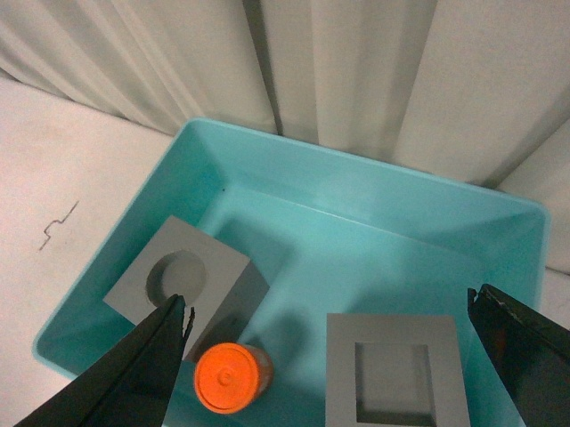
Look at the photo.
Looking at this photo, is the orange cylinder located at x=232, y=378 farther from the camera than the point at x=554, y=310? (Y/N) N.
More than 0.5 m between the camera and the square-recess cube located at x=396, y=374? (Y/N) N.
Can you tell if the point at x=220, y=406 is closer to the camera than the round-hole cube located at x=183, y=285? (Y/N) Y.
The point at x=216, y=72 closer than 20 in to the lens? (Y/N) Y.
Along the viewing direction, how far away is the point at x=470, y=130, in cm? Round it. 23 cm.
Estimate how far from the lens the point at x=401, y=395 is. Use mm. 236 mm.
